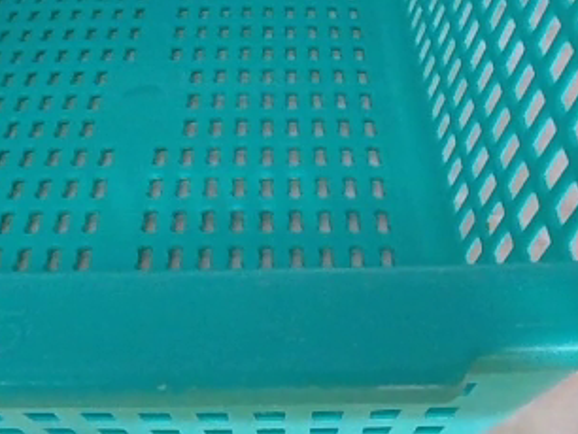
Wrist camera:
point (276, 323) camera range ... 8.0 cm
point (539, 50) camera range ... 18.2 cm
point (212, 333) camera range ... 7.9 cm
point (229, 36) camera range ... 30.1 cm
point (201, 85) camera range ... 27.9 cm
